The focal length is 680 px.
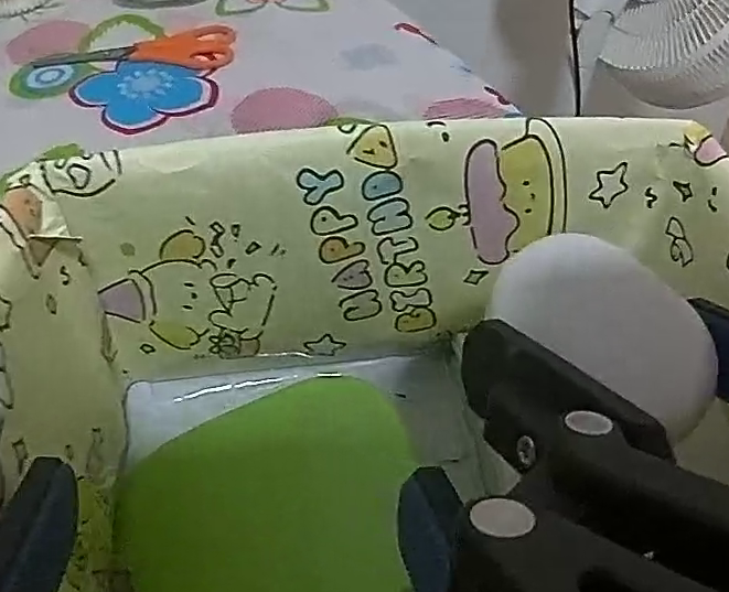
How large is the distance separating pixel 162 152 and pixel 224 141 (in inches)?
0.59

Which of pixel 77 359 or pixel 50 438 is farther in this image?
pixel 77 359

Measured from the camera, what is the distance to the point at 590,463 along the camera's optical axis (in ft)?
0.256

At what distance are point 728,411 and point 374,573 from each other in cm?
10.3

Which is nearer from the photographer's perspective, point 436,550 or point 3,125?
point 436,550

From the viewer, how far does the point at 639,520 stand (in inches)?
2.81

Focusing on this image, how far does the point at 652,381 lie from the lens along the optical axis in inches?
5.02

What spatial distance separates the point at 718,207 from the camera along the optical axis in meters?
0.173

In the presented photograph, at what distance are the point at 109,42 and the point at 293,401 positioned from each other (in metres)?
0.314

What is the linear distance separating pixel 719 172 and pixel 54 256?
7.10 inches

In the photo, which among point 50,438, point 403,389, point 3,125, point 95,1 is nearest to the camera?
point 50,438

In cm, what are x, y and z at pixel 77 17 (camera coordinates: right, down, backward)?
(-19.2, -19.7, -41.3)

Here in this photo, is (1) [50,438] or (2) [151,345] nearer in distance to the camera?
(1) [50,438]

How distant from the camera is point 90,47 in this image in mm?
382

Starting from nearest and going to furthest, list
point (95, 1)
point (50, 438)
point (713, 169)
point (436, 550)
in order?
point (436, 550) < point (50, 438) < point (713, 169) < point (95, 1)

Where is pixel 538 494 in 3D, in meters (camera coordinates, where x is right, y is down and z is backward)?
(0.023, 0.025, -0.082)

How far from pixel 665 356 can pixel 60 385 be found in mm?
134

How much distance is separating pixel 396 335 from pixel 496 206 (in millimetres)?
53

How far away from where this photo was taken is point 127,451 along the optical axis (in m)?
0.191

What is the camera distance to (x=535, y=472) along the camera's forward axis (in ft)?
0.281

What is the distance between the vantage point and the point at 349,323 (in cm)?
20.3

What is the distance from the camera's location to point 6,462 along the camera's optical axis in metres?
0.111

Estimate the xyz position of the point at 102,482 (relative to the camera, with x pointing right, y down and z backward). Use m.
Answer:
(-0.069, 0.050, -0.167)
